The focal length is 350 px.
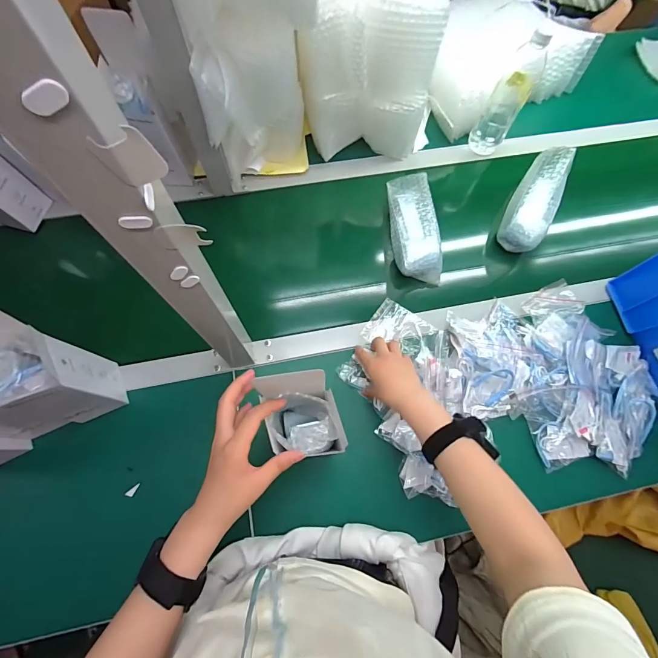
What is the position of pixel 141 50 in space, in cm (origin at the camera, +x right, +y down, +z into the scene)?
(-25.7, -38.2, 48.1)

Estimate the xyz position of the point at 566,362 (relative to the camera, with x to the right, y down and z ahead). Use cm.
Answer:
(37.9, 5.4, 56.1)

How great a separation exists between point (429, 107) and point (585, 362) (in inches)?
23.27

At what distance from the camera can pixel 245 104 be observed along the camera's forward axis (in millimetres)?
535

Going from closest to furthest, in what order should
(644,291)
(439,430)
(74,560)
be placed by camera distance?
(439,430), (644,291), (74,560)

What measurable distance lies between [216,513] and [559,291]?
62.1cm

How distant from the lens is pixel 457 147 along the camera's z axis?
0.733m

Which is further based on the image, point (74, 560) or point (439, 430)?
point (74, 560)

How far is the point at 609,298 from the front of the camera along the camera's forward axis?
62.6cm

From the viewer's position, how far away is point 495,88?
0.645 metres

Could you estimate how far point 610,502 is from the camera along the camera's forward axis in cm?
112.4

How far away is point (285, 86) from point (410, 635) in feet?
2.290

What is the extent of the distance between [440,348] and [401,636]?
0.417m

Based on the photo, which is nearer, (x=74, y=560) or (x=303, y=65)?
(x=303, y=65)

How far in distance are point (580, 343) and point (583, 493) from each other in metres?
0.228

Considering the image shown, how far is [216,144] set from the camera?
54.7 centimetres

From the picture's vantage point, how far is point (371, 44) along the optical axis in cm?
52.9

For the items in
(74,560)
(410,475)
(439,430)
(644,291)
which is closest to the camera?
(439,430)

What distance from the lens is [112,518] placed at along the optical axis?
32.29 inches

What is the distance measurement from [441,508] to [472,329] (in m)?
0.280

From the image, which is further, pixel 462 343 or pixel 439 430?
pixel 462 343

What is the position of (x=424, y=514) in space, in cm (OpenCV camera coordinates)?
(13.8, 26.8, 50.7)

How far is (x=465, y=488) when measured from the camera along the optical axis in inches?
15.01
